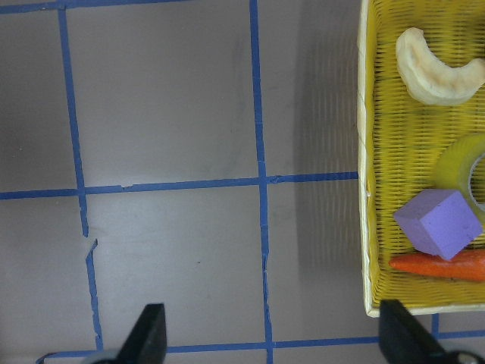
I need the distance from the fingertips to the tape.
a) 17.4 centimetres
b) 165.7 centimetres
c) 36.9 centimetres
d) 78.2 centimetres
c) 36.9 centimetres
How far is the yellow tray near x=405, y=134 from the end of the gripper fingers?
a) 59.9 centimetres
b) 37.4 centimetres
b) 37.4 centimetres
